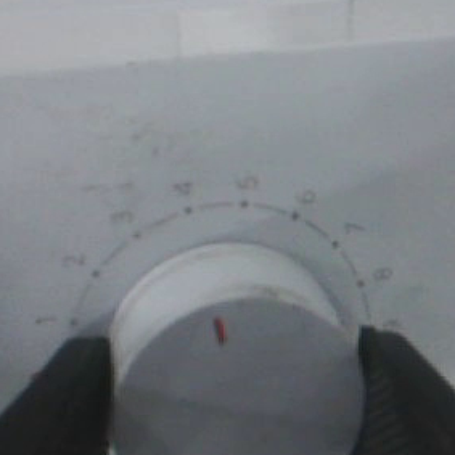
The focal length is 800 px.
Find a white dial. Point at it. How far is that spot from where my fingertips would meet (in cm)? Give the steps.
Where the fingertips would meet: pixel (229, 399), depth ≈ 12.0 cm
White dial: pixel (232, 391), depth ≈ 11.0 cm
Forward = object depth - fingertip depth = 11.0 - 12.0 = -1.0 cm
Right of the fingertips ≈ 0.0 cm
Down from the fingertips ≈ -0.4 cm
Total distance = sqrt(forward^2 + right^2 + down^2) = sqrt((-1.0)^2 + 0.0^2 + (-0.4)^2) = 1.1 cm
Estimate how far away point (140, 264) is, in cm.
12.0
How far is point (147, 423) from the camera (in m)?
0.109
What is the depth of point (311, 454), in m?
0.115
